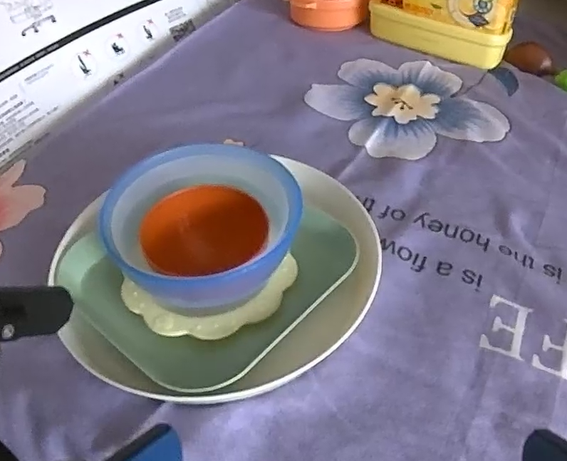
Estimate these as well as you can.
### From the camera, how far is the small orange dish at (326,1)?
Around 0.537 meters.

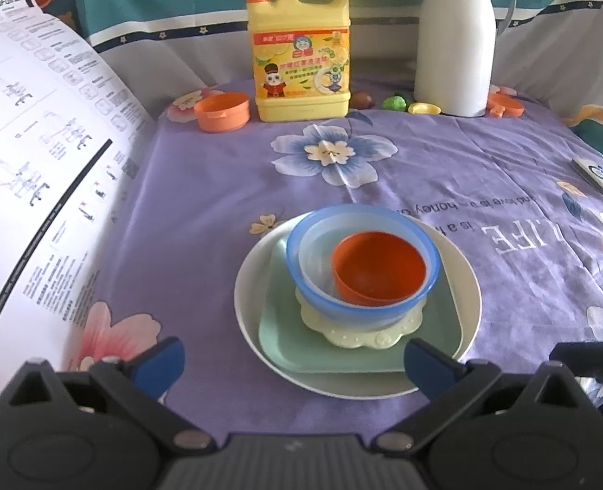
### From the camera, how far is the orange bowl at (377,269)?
Around 0.241 meters.

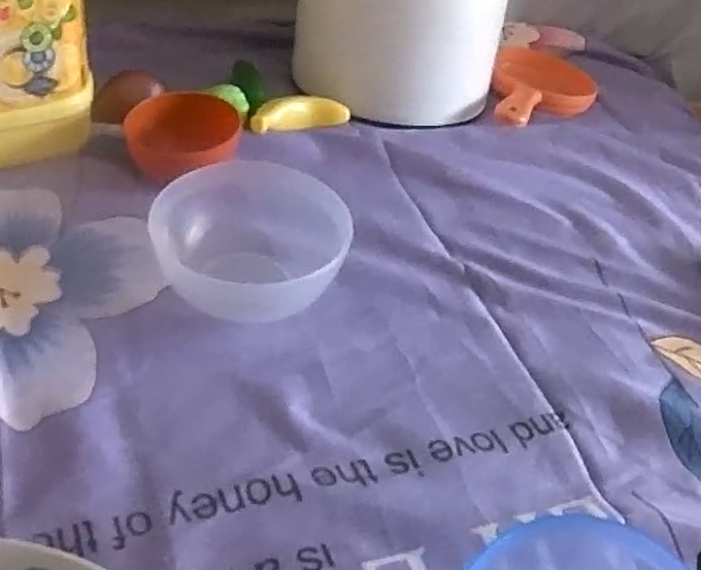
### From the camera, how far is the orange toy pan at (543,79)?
Around 0.565 meters.

